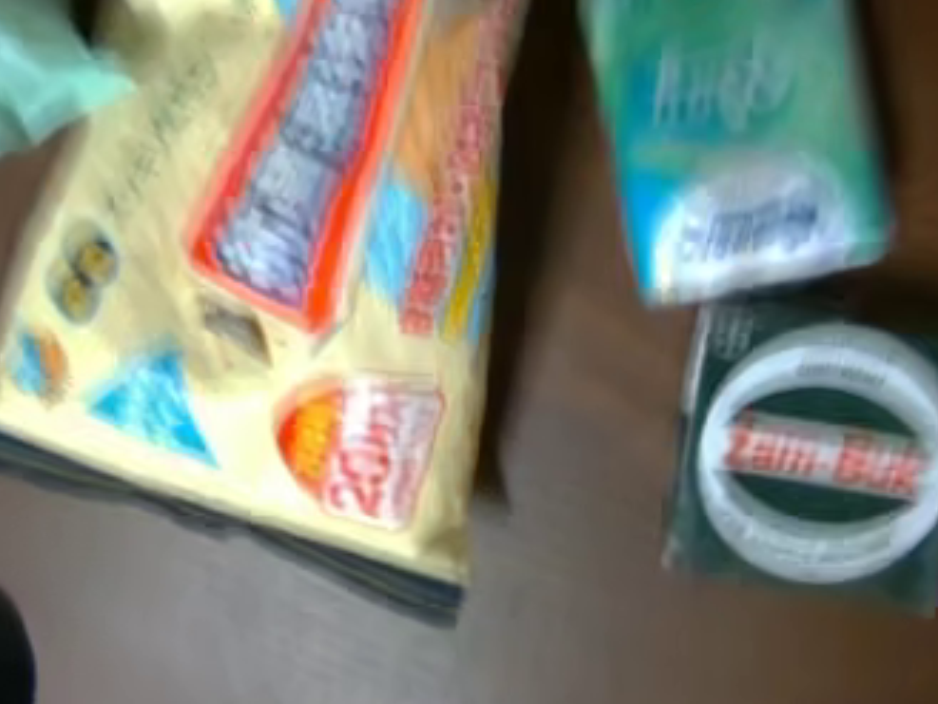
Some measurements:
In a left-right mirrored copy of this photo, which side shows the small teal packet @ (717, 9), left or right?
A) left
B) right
A
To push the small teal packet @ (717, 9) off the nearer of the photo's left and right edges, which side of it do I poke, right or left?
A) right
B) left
B
